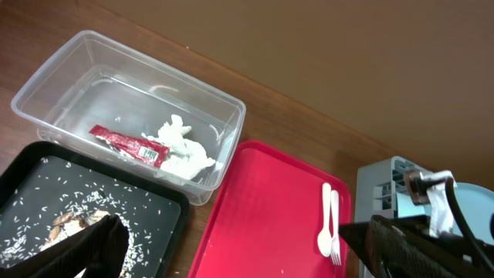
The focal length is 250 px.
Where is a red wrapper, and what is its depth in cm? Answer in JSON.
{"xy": [144, 150], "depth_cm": 44.3}
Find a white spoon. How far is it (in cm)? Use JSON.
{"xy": [325, 239], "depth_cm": 51.9}
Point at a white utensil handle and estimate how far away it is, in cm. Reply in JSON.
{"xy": [326, 188], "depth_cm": 57.4}
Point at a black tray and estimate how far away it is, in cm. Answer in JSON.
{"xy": [35, 185], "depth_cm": 39.5}
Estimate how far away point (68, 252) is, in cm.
6.6
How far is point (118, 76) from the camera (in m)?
0.510
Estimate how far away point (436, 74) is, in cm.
51.0
